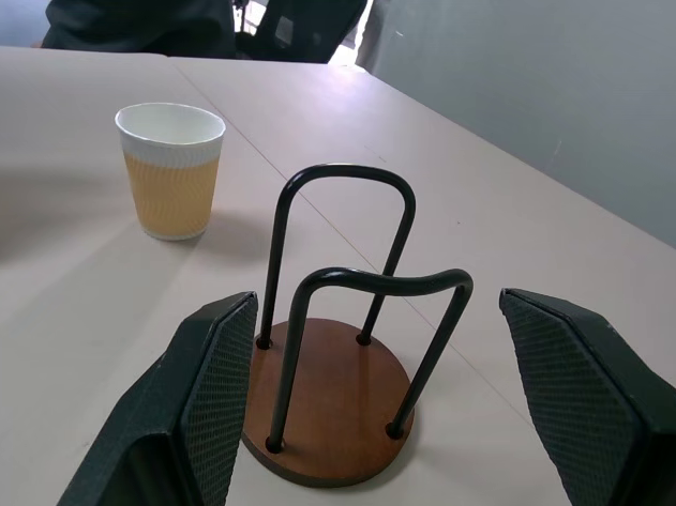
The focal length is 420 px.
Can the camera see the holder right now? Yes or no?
Yes.
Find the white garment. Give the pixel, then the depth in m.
I can't spot any white garment.
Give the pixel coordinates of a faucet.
This image doesn't seem to have a faucet in it.
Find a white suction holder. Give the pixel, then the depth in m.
This photo doesn't show any white suction holder.
